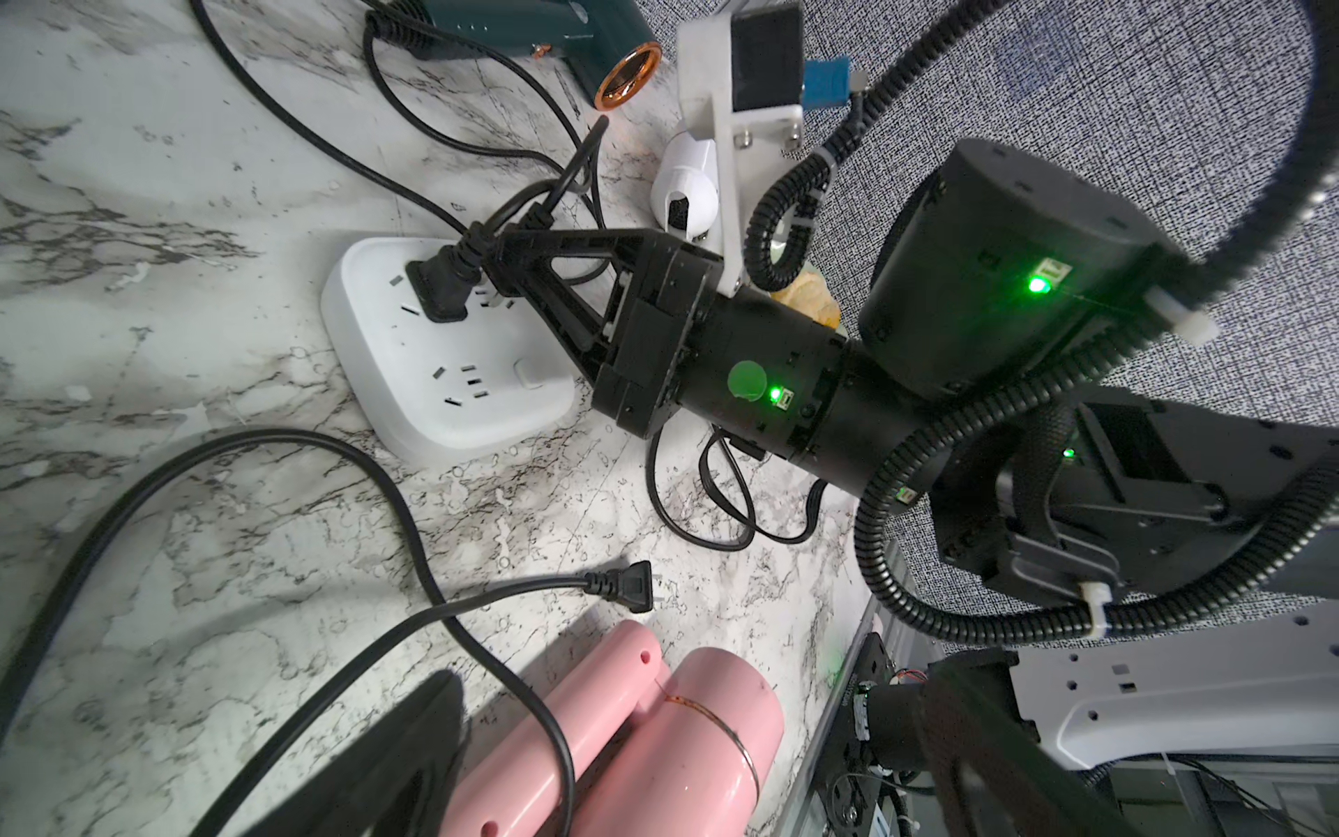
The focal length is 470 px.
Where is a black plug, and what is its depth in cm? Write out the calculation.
Location: (621, 585)
Endpoints: (589, 593), (652, 585)
Size in the image = √((652 − 589)² + (593 − 585)²) = 64 px
Actual size ≈ 3.7 cm
Distance = focal length × actual size ÷ size in the image = 470 × 3.7 ÷ 64 = 27.2 cm
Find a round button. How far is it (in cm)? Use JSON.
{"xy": [746, 381], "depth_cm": 16.9}
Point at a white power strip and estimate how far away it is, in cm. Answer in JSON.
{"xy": [457, 388], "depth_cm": 20.5}
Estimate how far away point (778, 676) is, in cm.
36.4
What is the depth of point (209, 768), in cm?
13.8
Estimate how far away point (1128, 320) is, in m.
0.12
